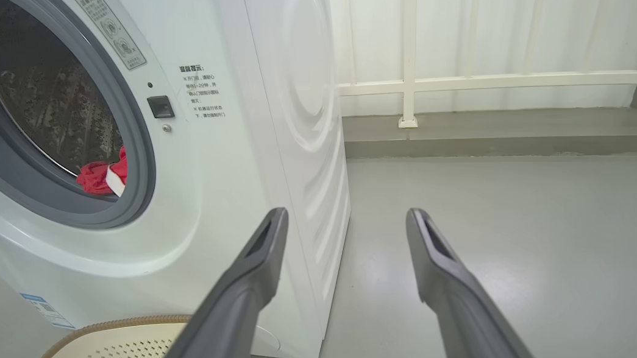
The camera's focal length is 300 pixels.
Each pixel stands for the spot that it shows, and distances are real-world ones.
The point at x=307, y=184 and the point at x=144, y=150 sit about 0.214 m from each other.
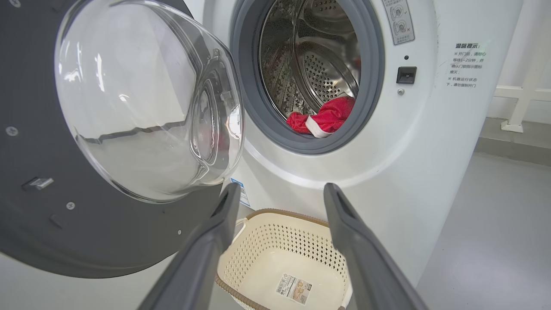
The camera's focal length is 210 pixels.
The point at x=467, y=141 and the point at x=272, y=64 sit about 0.614 m from each other.
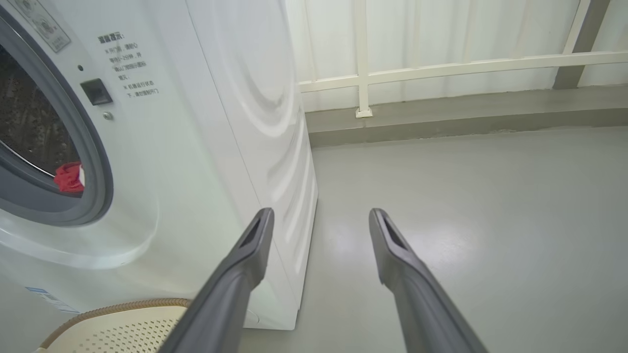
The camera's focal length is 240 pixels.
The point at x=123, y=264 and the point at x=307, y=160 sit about 0.461 m from each other.
